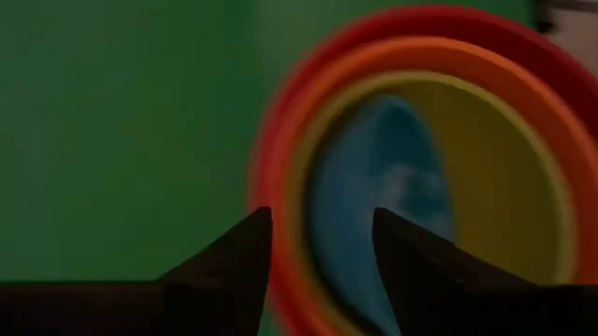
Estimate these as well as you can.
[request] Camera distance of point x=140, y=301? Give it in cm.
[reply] Depth: 3.5 cm.
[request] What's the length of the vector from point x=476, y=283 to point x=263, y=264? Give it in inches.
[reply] It's about 2.1 in.
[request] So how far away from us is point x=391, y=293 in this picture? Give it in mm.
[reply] Maybe 89 mm.
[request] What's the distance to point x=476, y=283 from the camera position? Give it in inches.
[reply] Looks like 2.3 in.
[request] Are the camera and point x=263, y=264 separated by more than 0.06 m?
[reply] Yep.
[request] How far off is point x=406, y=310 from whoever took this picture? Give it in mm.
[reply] Maybe 80 mm.
